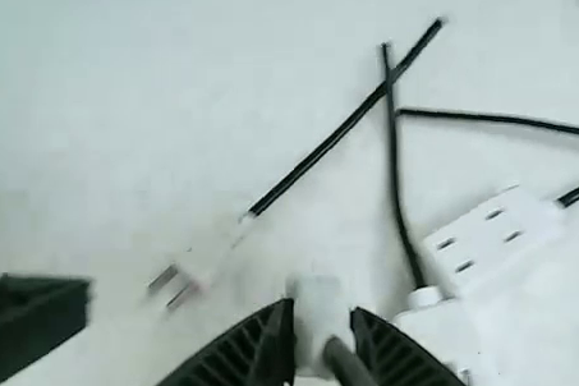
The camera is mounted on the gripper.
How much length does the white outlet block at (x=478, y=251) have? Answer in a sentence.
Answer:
It's about 5.5 cm long.
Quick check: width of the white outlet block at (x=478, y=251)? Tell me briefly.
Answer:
Probably around 2.9 cm.
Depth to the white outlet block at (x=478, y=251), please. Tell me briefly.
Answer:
Depth: 22.1 cm.
